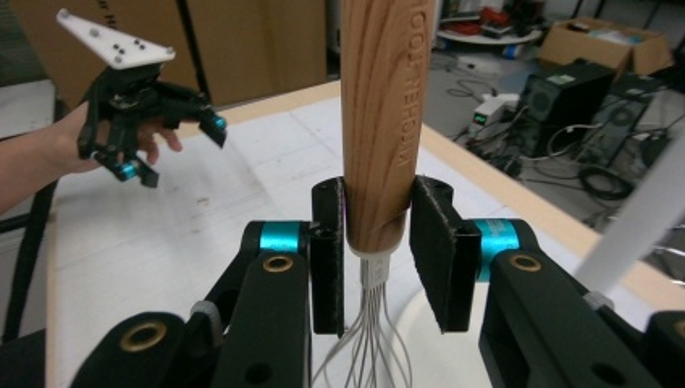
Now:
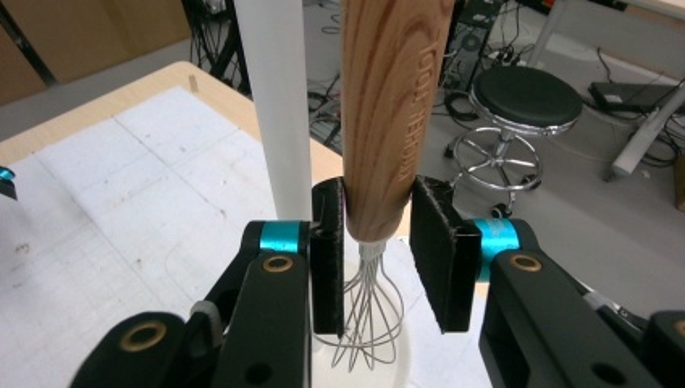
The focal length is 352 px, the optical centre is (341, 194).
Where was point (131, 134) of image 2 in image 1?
[303, 127]
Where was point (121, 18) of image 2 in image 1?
[275, 60]
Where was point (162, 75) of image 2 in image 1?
[329, 87]
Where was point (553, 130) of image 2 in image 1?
out of view
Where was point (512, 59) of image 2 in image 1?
[664, 143]
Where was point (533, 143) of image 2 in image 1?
out of view
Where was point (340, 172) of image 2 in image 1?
[519, 194]
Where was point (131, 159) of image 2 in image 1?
[302, 146]
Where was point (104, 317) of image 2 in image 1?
hidden
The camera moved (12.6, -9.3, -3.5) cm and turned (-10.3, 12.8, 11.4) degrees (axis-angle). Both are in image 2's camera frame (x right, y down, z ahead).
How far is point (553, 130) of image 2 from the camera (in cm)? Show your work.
Match in image 1: out of view, so can't triangulate
Estimated depth: about 99.0 cm
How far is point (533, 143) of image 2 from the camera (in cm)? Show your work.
Match in image 1: out of view, so can't triangulate
Estimated depth: about 160.1 cm
